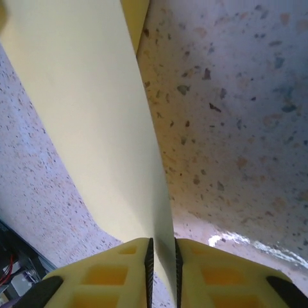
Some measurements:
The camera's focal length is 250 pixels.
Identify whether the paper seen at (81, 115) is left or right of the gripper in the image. Left.
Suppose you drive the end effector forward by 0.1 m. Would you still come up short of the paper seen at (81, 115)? Nope.
